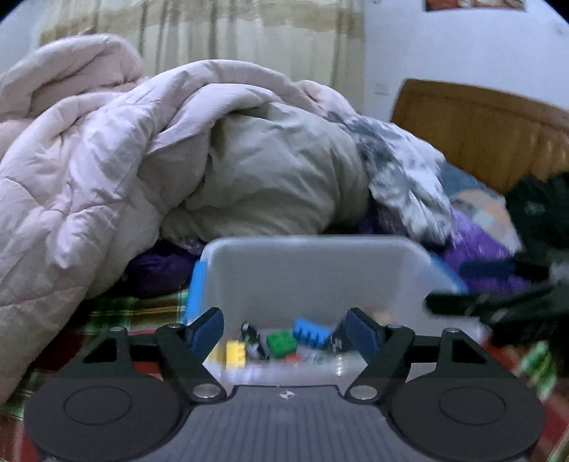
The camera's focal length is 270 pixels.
Give an estimate of the distance between the surface at (439,247) and the container at (320,281). Roughly is fine.

0.31m

Quick one: depth of the surface at (495,134)? Roughly is fine.

0.81m

what's the real distance the surface at (92,161) to the surface at (317,290)
Roughly is fine.

0.35m

What distance is the container at (320,281) from the camera at? Roughly is fine.

0.34m

Which lies at a shorter distance from the camera: the surface at (398,308) or the surface at (92,161)?

the surface at (92,161)

